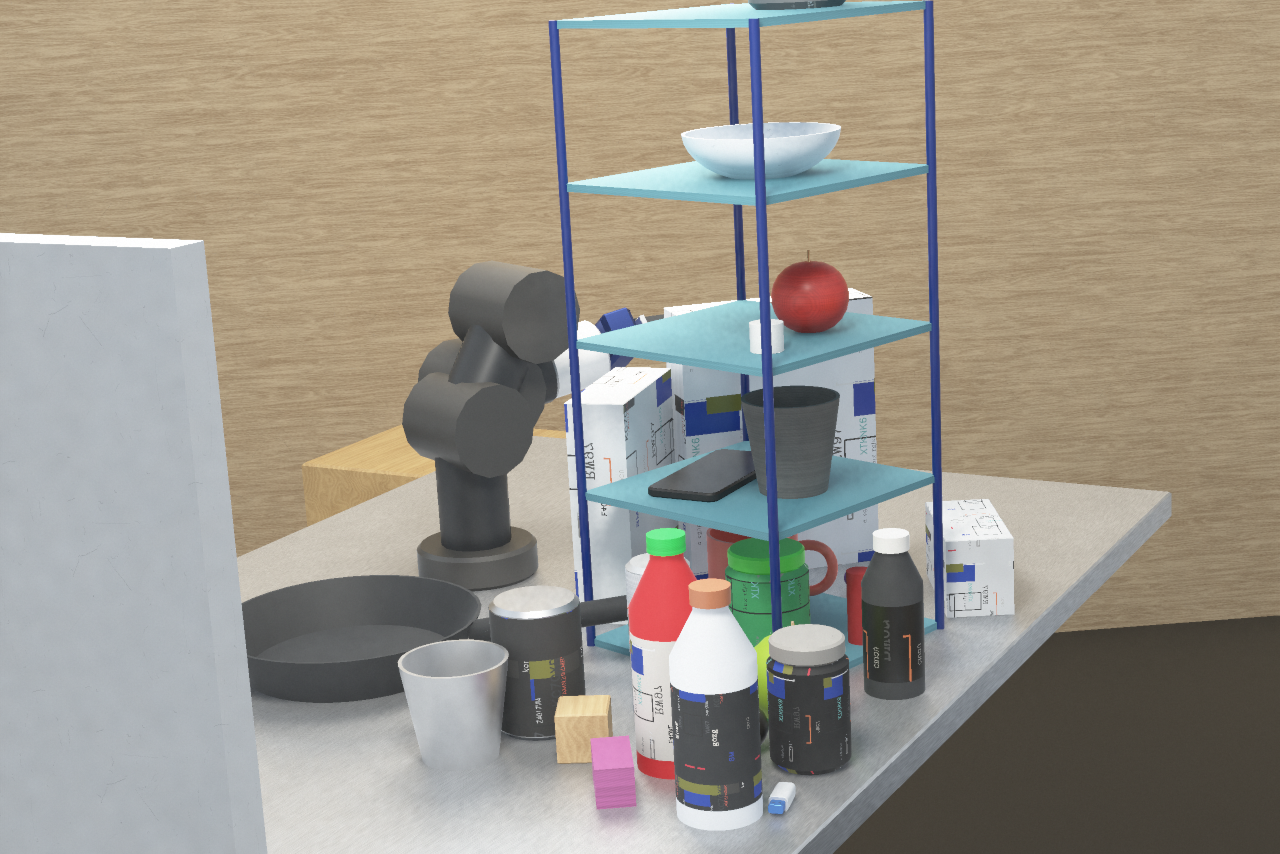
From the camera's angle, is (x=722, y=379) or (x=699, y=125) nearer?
(x=722, y=379)

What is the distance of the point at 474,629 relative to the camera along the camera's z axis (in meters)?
1.802

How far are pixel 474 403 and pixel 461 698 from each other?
1.572 ft

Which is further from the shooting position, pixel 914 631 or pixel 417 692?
pixel 914 631

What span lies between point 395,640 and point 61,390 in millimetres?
1046

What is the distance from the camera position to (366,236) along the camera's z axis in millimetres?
4093

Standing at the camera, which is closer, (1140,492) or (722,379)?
(722,379)

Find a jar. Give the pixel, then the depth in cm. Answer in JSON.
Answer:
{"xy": [808, 699], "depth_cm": 153.3}

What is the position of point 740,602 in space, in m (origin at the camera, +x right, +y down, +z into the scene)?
(0.086, 0.151, 1.753)

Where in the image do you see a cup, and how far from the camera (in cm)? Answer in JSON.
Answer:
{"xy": [456, 703], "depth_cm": 157.5}

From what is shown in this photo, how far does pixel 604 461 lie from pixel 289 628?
338 millimetres

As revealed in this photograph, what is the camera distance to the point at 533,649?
5.335ft

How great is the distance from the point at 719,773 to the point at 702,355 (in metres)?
0.395

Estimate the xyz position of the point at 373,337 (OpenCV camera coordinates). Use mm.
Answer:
(-541, -182, 4142)

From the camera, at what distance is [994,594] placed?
187.7cm

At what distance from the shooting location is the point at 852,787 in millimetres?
1529

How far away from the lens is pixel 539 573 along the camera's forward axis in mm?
2079

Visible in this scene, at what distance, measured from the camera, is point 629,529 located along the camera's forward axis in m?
1.886

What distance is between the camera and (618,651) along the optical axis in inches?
72.39
